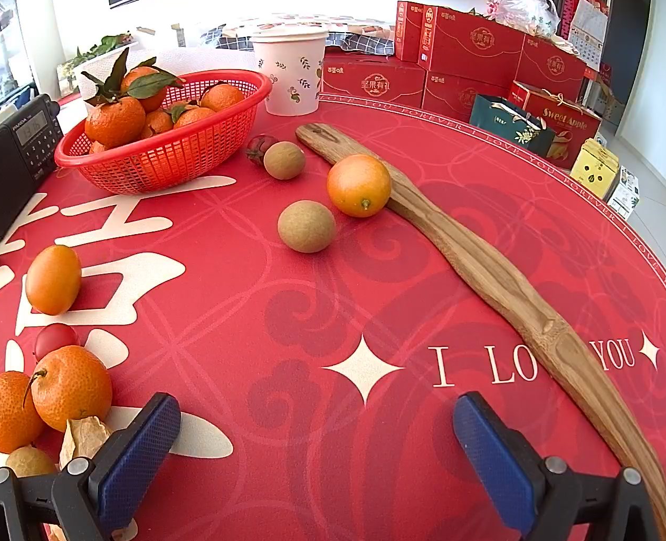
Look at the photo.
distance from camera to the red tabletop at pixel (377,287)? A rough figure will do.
about 147 millimetres
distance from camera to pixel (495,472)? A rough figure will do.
about 70 millimetres
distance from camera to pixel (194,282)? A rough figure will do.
about 145 millimetres
